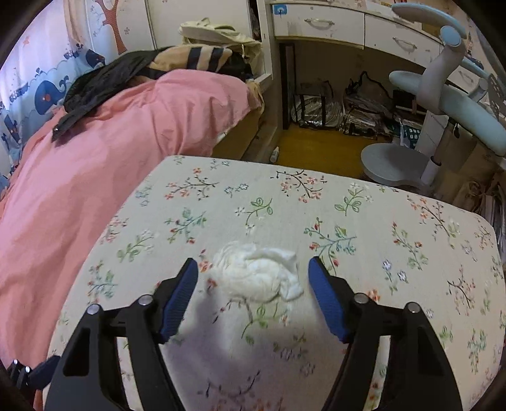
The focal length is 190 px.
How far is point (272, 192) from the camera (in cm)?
18.9
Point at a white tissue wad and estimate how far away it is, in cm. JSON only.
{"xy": [248, 271], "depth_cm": 14.1}
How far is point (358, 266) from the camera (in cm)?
13.3
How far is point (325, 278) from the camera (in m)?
0.093
